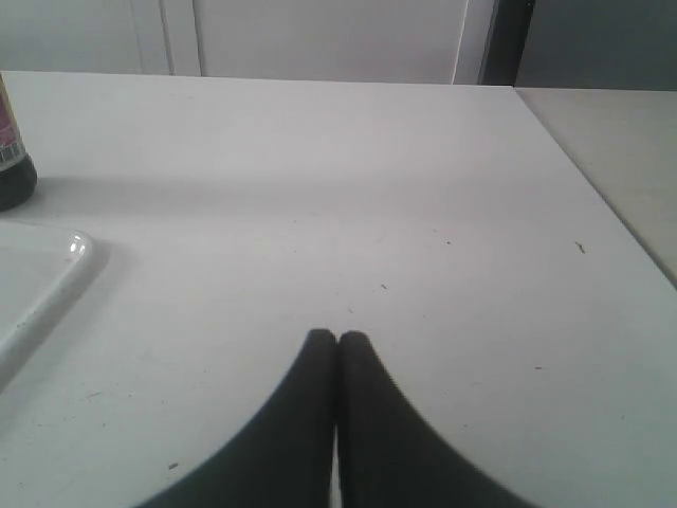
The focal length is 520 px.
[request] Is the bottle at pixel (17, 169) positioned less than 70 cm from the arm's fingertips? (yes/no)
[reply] yes
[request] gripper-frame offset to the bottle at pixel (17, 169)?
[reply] 25.3 cm to the left / 3.0 cm down / 31.6 cm forward
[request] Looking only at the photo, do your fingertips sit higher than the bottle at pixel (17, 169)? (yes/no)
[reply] no
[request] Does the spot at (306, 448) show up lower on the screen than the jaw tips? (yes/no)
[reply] yes
